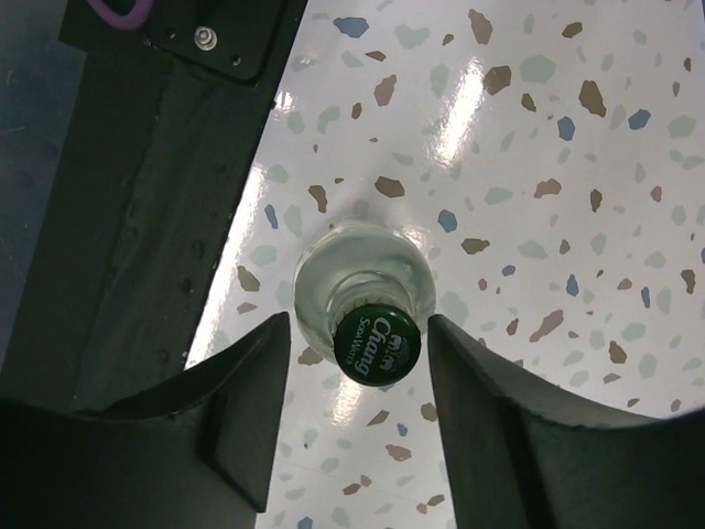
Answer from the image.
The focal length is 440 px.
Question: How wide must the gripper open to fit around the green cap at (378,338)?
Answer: 26 millimeters.

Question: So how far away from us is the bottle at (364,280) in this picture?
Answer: 150 millimeters.

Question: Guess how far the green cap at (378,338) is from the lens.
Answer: 130 millimeters.

